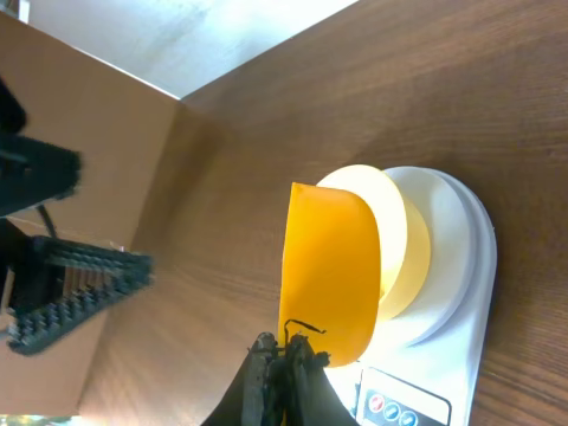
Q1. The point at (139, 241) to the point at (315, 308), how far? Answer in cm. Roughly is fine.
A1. 88 cm

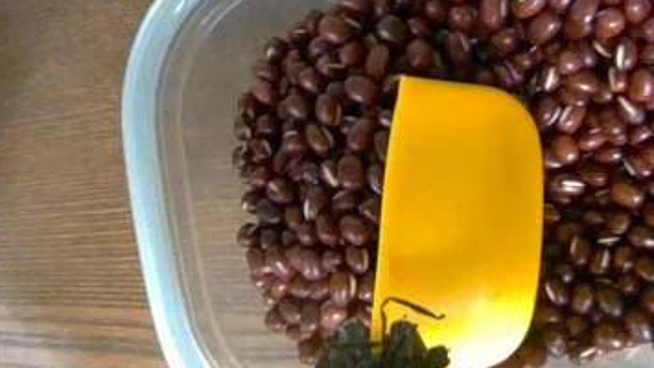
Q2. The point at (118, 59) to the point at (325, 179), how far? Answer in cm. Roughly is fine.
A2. 12 cm

